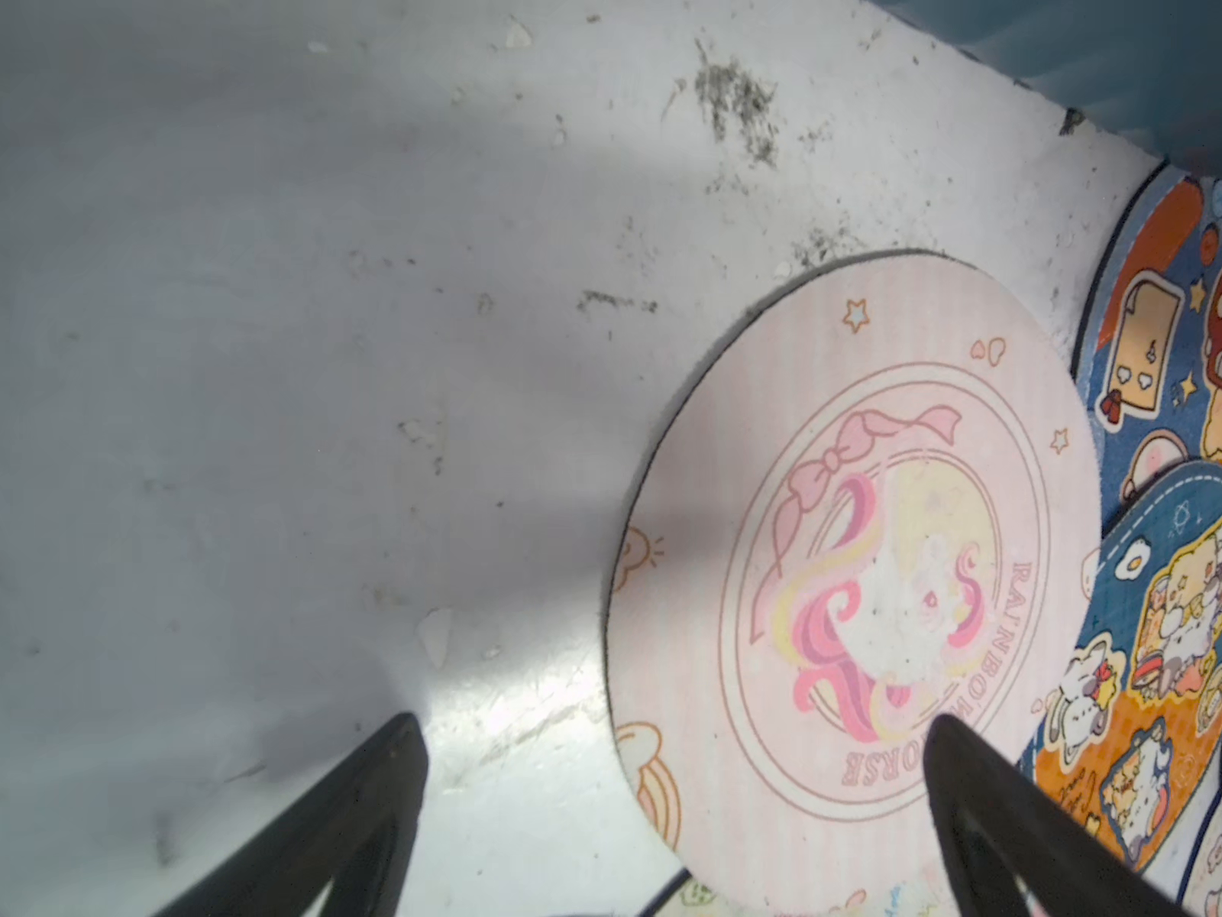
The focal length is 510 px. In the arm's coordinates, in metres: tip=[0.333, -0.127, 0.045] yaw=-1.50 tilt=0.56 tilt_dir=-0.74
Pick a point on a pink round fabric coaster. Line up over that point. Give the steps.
Pink round fabric coaster: at (857, 556)
Going straight down, the gripper lands at: (641, 678)
Offset right in the picture ~ 0.062 m
Offset up in the picture ~ 0.019 m
Picture right, in the arm's axes = (cos(yaw), sin(yaw)) = (cos(-1.50), sin(-1.50)) = (0.071, -0.997)
Picture up, in the arm's axes = (-sin(yaw), cos(yaw)) = (0.997, 0.071)
Move = offset right * picture right + offset up * picture up = 0.062 * (0.071, -0.997) + 0.019 * (0.997, 0.071) = (0.023, -0.060) m
New position = tip + move = (0.333, -0.127) + (0.023, -0.060) = (0.356, -0.187) m
Length of the move = sqrt(0.023**2 + (-0.060)**2) = 0.064 m
Lined up to begin with (within 0.02 m)? 0.064 >= 0.02, so no
